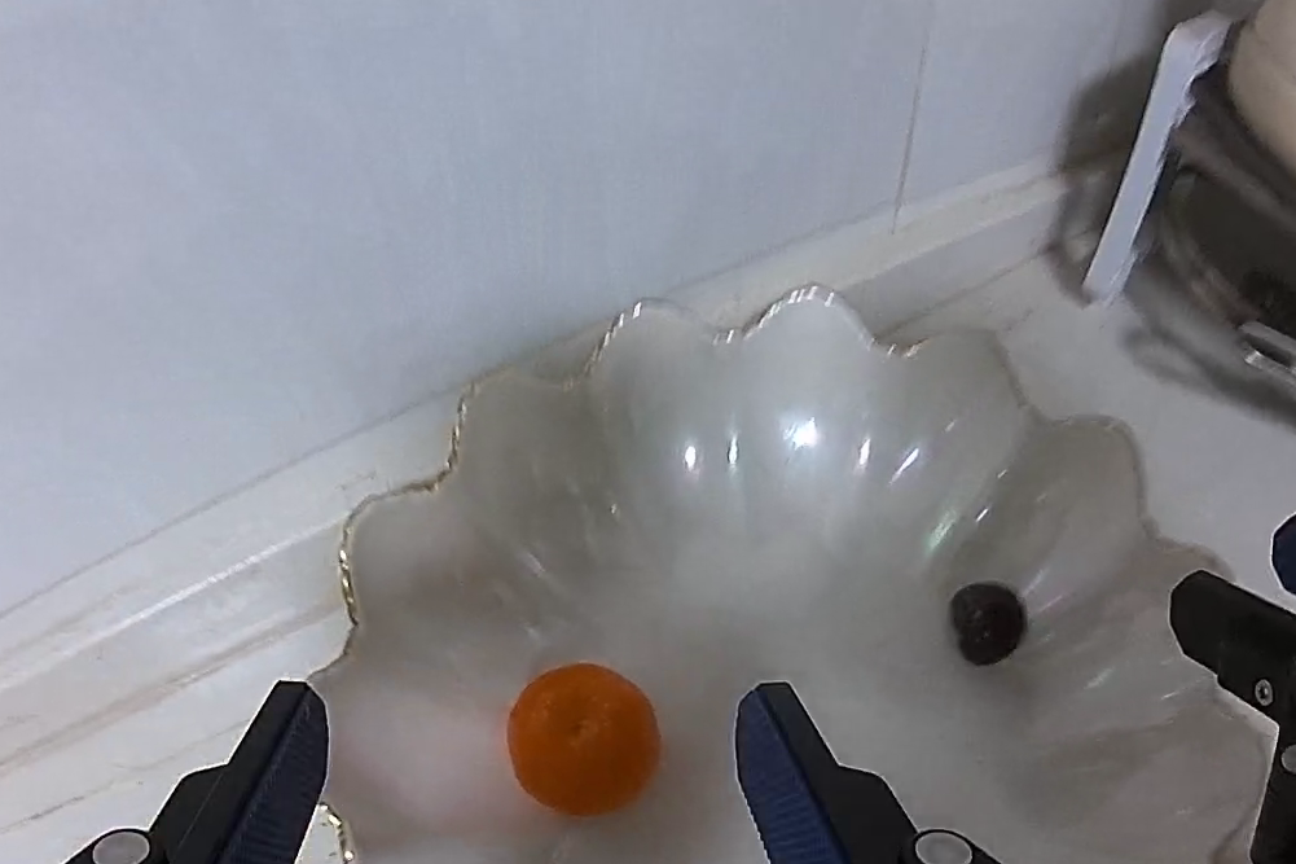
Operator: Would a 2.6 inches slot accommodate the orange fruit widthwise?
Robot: yes
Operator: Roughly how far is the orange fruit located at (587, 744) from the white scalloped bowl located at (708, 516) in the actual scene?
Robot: ~4 inches
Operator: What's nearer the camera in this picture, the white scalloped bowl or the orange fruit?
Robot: It's the orange fruit.
